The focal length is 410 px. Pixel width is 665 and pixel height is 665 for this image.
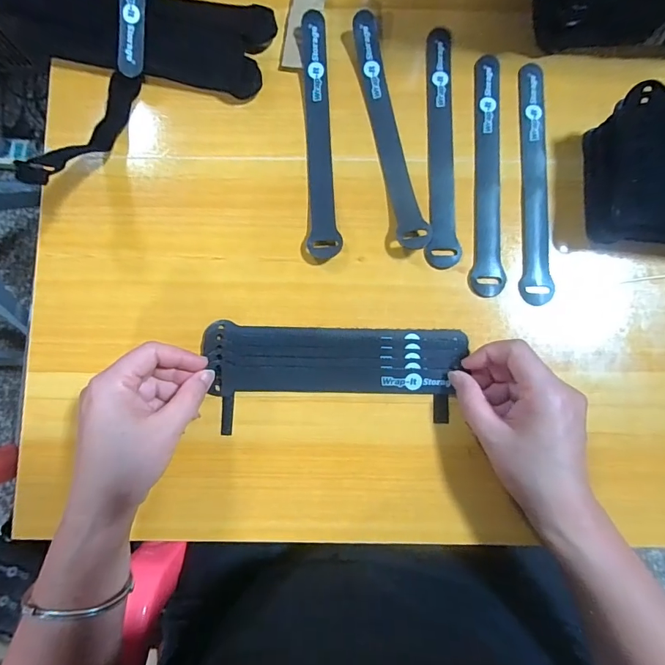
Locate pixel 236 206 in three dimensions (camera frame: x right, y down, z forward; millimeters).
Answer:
(-80, -105, 346)

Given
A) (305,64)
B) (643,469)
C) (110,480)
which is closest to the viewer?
(110,480)

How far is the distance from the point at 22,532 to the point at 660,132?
55.5cm

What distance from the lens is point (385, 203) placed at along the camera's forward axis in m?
0.340

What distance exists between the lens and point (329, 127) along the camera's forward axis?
352 mm

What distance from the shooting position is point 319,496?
12.34 inches

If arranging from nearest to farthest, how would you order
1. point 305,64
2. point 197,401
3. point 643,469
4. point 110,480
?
point 110,480 < point 197,401 < point 643,469 < point 305,64

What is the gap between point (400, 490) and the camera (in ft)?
1.019

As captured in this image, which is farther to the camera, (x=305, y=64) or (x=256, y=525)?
(x=305, y=64)

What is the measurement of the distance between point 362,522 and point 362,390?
3.89 inches

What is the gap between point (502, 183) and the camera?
0.345 meters

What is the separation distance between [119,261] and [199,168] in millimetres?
103

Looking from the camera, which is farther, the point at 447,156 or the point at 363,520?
the point at 447,156

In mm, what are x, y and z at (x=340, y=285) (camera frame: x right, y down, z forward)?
(7, -37, 330)

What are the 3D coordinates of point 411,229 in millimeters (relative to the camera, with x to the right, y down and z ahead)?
(63, -82, 332)

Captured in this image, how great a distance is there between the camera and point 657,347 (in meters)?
0.325

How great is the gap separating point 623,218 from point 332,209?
224mm

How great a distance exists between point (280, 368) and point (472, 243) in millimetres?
183

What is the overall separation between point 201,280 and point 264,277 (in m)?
0.051

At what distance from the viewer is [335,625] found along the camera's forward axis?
0.257 metres

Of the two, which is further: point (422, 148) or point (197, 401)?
point (422, 148)

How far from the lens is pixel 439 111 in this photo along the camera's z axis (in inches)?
13.98

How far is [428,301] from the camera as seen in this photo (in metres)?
0.328
